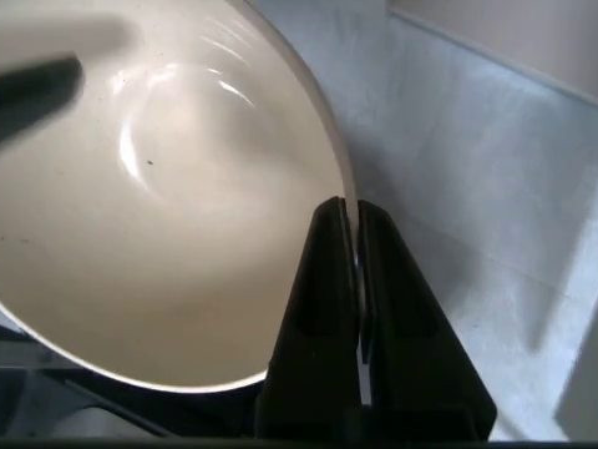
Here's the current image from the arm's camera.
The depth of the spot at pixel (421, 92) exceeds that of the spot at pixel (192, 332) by 19.6 in.
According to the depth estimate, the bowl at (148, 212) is 7.9 in from the camera.
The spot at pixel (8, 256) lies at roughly 6.7 in from the camera.
